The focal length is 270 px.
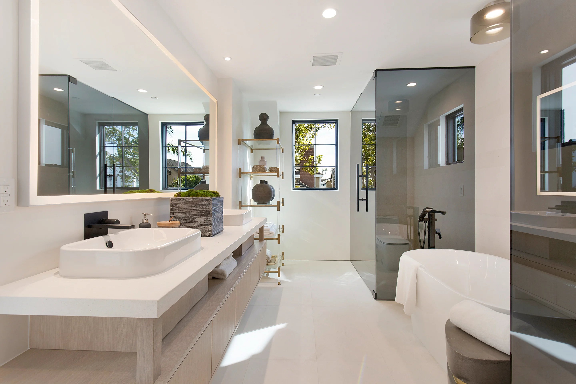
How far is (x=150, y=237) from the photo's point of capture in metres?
1.45

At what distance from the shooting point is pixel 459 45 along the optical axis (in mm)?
2275

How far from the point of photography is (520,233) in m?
0.75

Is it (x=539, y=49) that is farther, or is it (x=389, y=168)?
(x=389, y=168)

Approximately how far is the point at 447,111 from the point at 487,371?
235cm

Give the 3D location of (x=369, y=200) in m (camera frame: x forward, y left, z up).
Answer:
(3.15, -0.97, -0.11)

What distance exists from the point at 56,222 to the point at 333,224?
364cm

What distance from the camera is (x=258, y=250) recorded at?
2459mm

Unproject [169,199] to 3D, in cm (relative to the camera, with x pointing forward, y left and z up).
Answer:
(199, 89, -6)

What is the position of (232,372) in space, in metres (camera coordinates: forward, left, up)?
(1.68, 0.35, -1.14)

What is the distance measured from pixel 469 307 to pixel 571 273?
3.05ft

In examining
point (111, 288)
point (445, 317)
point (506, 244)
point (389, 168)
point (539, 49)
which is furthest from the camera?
point (389, 168)

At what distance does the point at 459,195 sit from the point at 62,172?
3065 mm

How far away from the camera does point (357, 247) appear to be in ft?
12.5

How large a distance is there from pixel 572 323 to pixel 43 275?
1.56m

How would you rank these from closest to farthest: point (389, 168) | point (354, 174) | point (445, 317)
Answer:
point (445, 317) < point (389, 168) < point (354, 174)

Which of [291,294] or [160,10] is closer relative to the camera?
[160,10]

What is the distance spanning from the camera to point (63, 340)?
36.4 inches

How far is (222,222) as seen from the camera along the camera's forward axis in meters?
1.95

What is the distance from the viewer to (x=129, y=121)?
4.87ft

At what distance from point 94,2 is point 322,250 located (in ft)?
12.7

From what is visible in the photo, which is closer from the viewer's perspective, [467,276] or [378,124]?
[467,276]

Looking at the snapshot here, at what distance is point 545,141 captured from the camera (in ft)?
2.18
